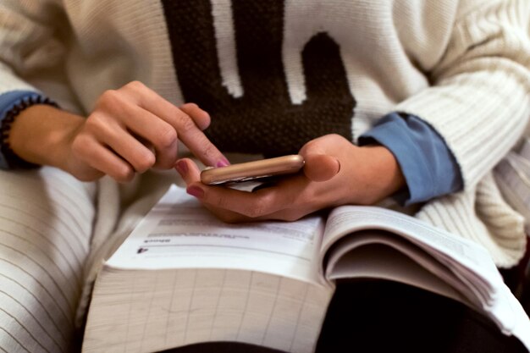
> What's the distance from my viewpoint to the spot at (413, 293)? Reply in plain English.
24.0 inches from the camera.
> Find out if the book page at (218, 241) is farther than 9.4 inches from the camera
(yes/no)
yes
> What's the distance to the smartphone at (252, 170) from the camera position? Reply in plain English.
Its depth is about 21.1 inches.
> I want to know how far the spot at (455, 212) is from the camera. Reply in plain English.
About 27.7 inches from the camera.
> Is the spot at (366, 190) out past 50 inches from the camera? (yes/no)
no
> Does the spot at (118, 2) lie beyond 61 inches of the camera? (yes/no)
no
